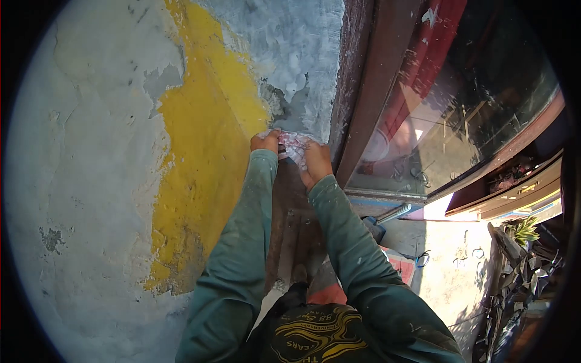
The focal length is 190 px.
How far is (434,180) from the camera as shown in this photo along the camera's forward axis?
1.334 m

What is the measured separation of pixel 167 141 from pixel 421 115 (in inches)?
90.97

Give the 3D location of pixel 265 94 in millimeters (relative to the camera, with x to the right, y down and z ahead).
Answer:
(-49, -181, 350)

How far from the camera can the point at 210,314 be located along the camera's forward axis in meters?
0.211

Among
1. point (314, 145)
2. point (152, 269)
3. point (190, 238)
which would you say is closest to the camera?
point (152, 269)

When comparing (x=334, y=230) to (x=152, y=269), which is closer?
(x=152, y=269)

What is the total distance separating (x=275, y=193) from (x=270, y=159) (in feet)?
2.001

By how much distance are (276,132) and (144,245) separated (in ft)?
1.123

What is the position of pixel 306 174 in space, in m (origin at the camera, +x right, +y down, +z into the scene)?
(0.034, -0.018, 0.374)

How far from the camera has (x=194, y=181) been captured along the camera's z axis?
29.7cm

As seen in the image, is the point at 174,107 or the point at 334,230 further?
the point at 334,230

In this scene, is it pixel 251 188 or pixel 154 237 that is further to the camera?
pixel 251 188

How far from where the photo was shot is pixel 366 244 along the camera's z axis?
0.309 m

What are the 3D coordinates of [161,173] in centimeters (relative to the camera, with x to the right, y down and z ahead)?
(-17.6, -1.3, 21.3)

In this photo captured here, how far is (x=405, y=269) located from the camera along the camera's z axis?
2.696 feet

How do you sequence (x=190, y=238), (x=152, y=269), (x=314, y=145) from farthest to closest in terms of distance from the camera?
1. (x=314, y=145)
2. (x=190, y=238)
3. (x=152, y=269)

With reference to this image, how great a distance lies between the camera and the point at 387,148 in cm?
105.1

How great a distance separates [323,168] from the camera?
1.158 feet

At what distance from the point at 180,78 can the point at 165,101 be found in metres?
0.050

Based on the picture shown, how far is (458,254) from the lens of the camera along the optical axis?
1083 mm

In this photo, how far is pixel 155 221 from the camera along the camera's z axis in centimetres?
20.3

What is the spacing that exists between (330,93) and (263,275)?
14.68 inches

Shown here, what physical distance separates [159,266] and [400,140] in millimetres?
1841
